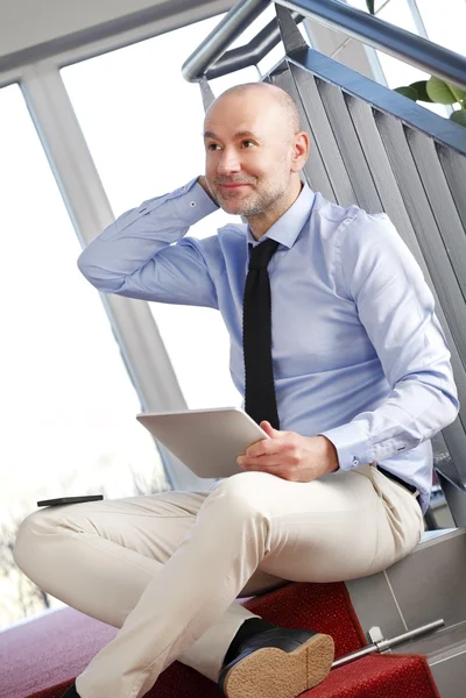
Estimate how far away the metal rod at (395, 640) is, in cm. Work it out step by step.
Edges: (332, 663), (444, 623)
Real size ≈ 17.6 cm
Size in the image = √((444 − 332)² + (663 − 623)²) = 119 px
Focal length ≈ 1890 px
Depth = focal length × real size ÷ size in the image = 1890 × 17.6 ÷ 119 = 279.5 cm
